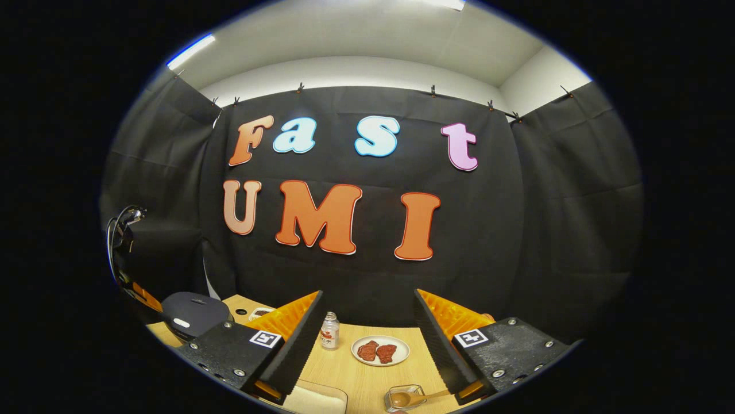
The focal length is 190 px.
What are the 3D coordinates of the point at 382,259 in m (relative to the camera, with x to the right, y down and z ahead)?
(0.055, 0.225, 0.727)

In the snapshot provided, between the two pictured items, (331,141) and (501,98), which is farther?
(501,98)

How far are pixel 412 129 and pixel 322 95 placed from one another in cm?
54.5

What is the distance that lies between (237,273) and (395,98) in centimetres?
136.2

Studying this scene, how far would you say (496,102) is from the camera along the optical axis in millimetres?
892

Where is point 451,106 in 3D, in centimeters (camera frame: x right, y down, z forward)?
(46.4, -66.9, 81.1)

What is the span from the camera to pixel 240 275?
732 mm

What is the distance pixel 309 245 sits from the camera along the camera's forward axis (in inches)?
28.67

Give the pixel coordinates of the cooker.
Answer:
[192, 313]

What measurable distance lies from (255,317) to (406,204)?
0.870 metres

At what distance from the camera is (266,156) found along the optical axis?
76.2 cm

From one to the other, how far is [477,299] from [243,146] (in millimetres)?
1485

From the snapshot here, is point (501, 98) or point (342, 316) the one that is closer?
point (342, 316)

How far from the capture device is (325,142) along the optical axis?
2.537 ft

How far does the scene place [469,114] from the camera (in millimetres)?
806

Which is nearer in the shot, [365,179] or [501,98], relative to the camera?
[365,179]

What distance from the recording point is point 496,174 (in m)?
0.751

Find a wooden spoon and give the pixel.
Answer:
(409, 398)

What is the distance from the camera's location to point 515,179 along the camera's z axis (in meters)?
0.735
